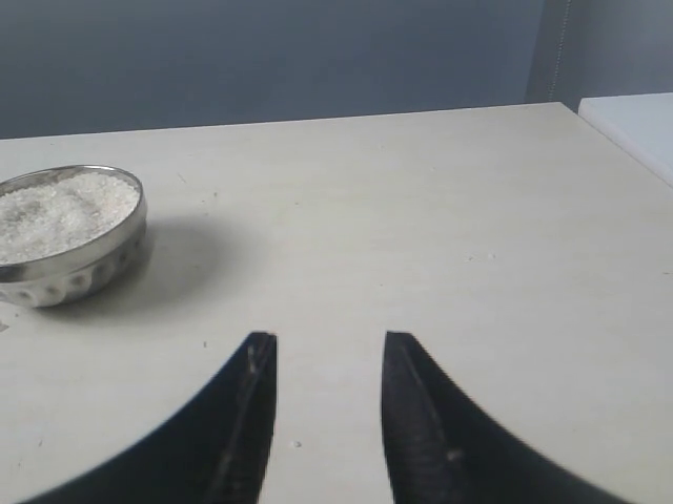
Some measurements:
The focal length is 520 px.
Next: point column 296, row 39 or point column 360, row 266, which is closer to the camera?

point column 360, row 266

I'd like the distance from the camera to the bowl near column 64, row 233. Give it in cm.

37.7

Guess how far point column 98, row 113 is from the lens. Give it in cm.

94.6

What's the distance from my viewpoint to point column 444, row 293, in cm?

39.8

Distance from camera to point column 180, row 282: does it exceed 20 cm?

Yes.

